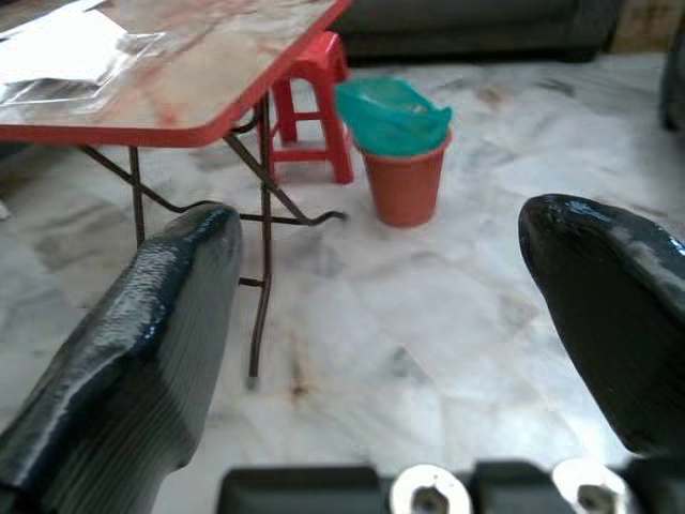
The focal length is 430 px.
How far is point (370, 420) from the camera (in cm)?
90.0
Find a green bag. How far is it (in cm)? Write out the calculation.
Location: (379, 109)
Edges: (340, 116), (451, 116)
Span in pixels = 451 - 340 = 111 px
True span ≈ 31.0 cm
Distance = focal length × true span / span in pixels = 430 × 31.0 / 111 = 120.1 cm
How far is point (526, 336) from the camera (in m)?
0.999
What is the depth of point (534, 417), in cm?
86.1
